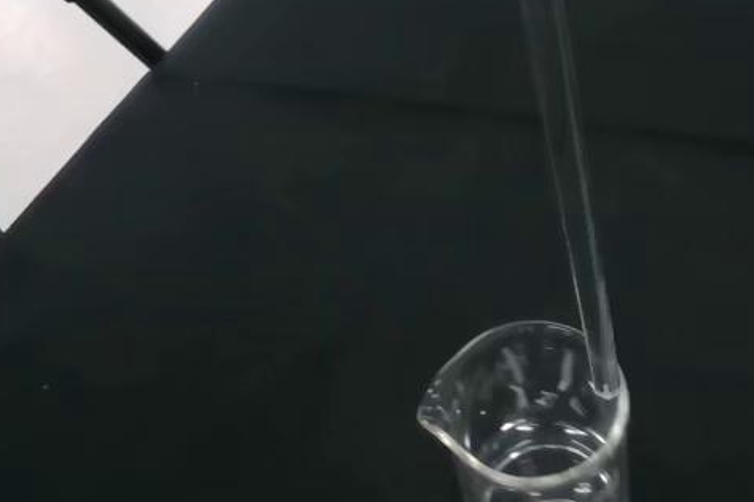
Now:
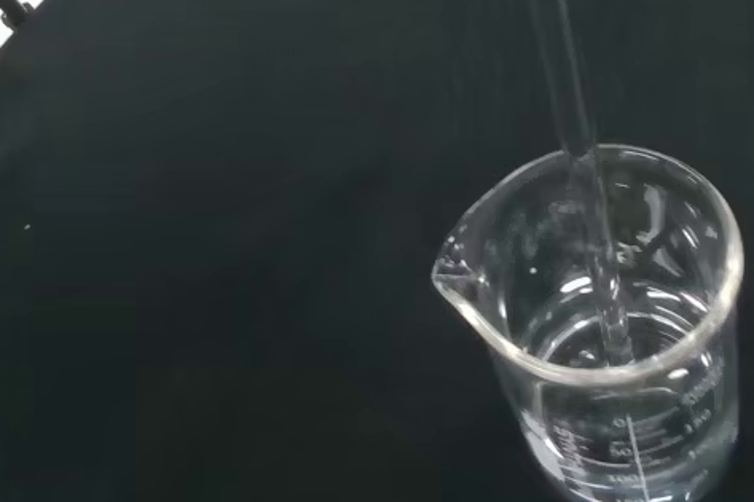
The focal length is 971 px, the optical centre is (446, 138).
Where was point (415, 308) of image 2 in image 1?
[381, 448]
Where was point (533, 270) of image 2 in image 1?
[483, 412]
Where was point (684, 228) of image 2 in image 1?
[590, 382]
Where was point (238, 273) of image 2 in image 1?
[233, 423]
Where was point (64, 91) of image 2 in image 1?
[68, 269]
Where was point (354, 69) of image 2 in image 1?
[321, 252]
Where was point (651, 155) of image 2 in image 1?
[566, 328]
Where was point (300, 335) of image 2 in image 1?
[289, 473]
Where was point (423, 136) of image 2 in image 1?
[380, 308]
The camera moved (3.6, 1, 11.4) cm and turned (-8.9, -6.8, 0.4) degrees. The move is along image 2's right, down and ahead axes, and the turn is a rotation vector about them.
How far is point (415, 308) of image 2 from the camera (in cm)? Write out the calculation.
Match in image 1: (381, 448)
Lens distortion: small
Without the rotation = (381, 448) rotated by (8.9, 6.8, -0.4) degrees = (498, 288)
Shift in x = 498 − 415 = 83 px
Pixels from centre = 498 − 446 = 52 px
Depth = (focal length × move right − pixels from centre × move ahead) ÷ shift = (971 × 3.6 − 52 × 11.4) ÷ 83 = (3495.6 − 592.8) ÷ 83 = 2902.8 ÷ 83 = 35.0 cm
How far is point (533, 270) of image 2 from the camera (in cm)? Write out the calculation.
Match in image 1: (483, 412)
Lens distortion: small
Without the rotation = (483, 412) rotated by (8.9, 6.8, -0.4) degrees = (598, 256)
Shift in x = 598 − 533 = 65 px
Pixels from centre = 598 − 446 = 152 px
Depth = (focal length × move right − pixels from centre × move ahead) ÷ shift = (971 × 3.6 − 152 × 11.4) ÷ 65 = (3495.6 − 1732.8) ÷ 65 = 1762.8 ÷ 65 = 27.1 cm
